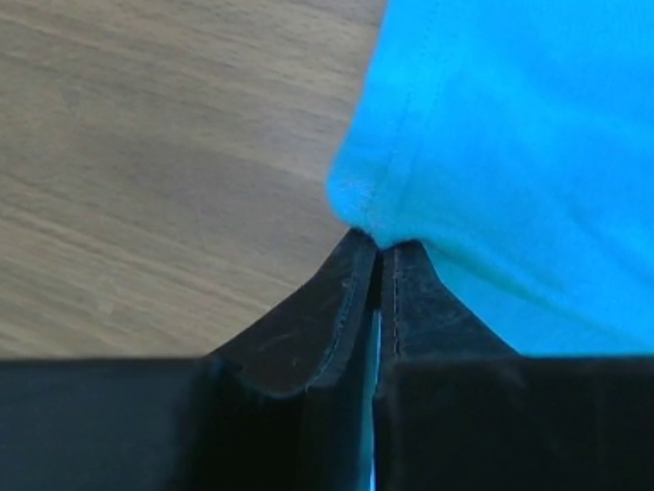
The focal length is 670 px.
Operator: Is the gripper lined up with the turquoise t-shirt at (649, 140) to within 0.03 metres? Yes or no?
Robot: no
Operator: How far does the TCP still need to travel forward to reach the level of the turquoise t-shirt at (649, 140)?
Robot: about 0.018 metres
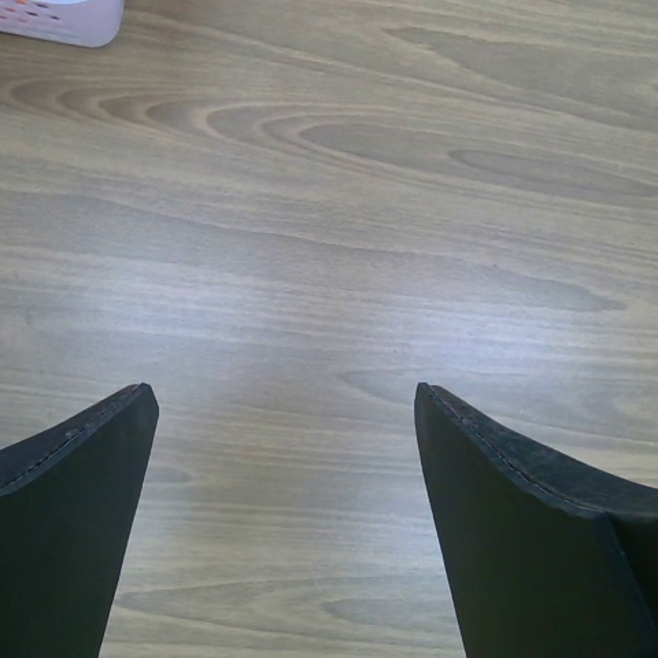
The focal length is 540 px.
Operator: How far does the TCP still need to travel forward to reach the level of the white plastic lattice basket at (89, 23)?
Robot: about 0.217 metres
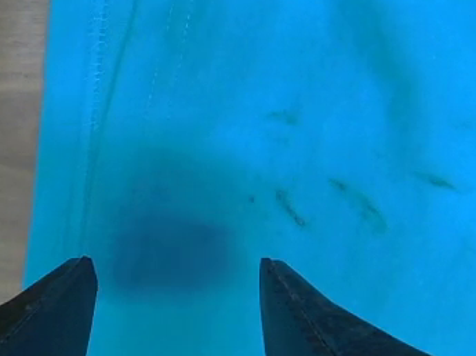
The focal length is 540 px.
Operator: How far does the TCP still need to travel forward to reach the level of the turquoise t-shirt at (360, 79)?
Robot: about 0.050 metres
